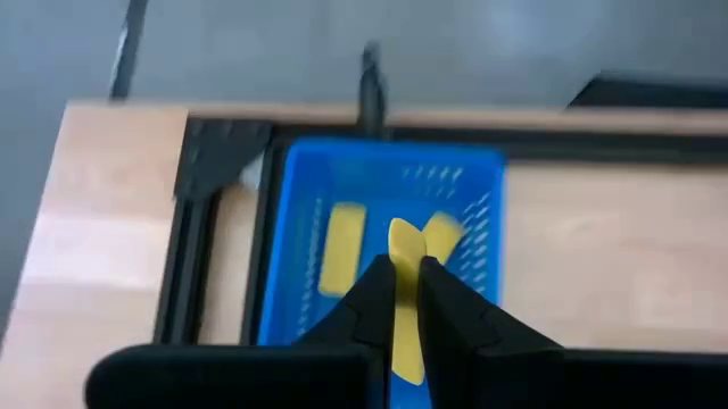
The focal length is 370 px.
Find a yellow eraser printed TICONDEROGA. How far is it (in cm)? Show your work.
Pixel: (345, 232)
Opposite edges: (335, 295), (349, 203)
Apparent size = √((349 - 335)² + (295 - 203)²) = 93 px
True size ≈ 6.0 cm
Distance from the camera = focal length × true size / apparent size = 370 × 6.0 / 93 = 23.9 cm
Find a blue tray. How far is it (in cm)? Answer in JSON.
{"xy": [411, 180], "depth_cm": 21.9}
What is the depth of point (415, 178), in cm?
21.7
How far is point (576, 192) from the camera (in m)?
0.239
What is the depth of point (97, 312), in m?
0.244
